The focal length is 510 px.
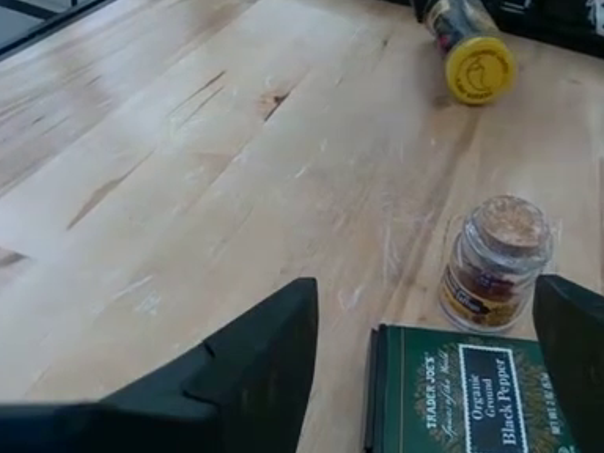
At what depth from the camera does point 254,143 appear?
1.057 feet

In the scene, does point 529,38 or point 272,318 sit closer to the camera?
point 272,318

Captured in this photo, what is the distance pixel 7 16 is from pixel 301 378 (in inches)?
105.23

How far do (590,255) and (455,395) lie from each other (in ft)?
0.476

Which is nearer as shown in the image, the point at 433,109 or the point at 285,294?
the point at 285,294

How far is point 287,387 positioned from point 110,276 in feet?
0.609

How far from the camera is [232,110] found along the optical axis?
345 mm

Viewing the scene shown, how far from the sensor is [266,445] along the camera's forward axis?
77 millimetres

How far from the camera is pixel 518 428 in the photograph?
167 millimetres

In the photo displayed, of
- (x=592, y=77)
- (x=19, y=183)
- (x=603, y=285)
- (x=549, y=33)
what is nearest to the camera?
(x=603, y=285)

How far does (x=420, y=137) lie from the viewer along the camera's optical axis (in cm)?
33.3

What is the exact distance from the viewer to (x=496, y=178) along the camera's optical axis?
30.8 cm

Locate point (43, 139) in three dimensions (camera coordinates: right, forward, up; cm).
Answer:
(-14.7, 31.8, 5.1)

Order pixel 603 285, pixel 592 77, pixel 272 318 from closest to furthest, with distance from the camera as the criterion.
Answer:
pixel 272 318, pixel 603 285, pixel 592 77

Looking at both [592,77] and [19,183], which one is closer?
[19,183]

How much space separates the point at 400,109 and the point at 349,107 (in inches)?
1.42

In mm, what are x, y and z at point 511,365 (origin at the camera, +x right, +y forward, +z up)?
(79, 184, -53)

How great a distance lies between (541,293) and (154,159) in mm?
255

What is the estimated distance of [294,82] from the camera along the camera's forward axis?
373mm

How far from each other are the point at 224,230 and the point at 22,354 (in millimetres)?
100

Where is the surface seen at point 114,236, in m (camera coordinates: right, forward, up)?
(-0.091, 0.268, -0.005)

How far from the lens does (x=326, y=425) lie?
0.202m

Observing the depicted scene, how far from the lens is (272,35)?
0.420 metres
